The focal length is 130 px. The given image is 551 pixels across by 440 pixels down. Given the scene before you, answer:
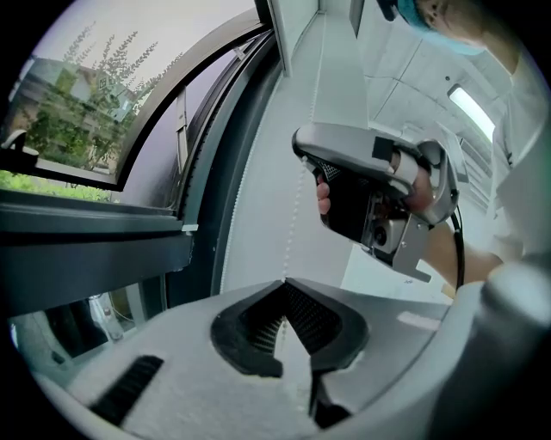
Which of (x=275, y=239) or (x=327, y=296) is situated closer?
(x=327, y=296)

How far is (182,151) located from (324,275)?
354 mm

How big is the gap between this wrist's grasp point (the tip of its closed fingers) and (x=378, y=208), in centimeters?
11.6

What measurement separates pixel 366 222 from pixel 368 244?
2.4cm

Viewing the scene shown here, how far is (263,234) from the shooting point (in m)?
0.237

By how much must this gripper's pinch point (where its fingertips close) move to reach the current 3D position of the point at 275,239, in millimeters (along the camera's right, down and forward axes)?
(-12, -16, 122)

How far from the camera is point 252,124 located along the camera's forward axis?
21.4 centimetres

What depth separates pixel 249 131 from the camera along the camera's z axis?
0.213m

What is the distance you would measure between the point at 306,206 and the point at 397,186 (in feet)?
0.484

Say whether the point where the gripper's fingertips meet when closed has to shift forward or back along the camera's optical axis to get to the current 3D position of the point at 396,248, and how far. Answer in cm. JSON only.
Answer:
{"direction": "back", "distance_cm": 3.2}

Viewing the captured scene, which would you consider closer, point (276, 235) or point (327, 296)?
point (327, 296)

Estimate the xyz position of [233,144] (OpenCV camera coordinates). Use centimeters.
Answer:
(-8.1, -13.6, 21.2)

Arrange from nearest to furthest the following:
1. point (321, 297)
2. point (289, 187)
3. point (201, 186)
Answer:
point (321, 297) < point (201, 186) < point (289, 187)

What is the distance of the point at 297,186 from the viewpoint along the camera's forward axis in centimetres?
22.6

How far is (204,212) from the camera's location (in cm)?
21.6

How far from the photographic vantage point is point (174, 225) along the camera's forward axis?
156mm

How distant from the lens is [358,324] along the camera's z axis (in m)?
0.043

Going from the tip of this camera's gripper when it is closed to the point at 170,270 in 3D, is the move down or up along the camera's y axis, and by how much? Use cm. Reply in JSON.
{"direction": "down", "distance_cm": 3.1}

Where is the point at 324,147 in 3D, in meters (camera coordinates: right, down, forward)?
(0.034, -0.054, 0.087)

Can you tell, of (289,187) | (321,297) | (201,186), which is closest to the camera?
(321,297)

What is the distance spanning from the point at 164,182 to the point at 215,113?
0.192 metres

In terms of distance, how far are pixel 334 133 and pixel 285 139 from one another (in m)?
0.180

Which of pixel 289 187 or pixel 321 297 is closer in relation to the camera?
pixel 321 297

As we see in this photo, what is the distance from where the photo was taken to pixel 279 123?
0.237 meters

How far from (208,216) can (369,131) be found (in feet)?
0.804

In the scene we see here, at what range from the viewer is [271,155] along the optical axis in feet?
0.780

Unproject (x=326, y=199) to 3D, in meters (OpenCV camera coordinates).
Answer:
(0.048, -0.019, 0.123)
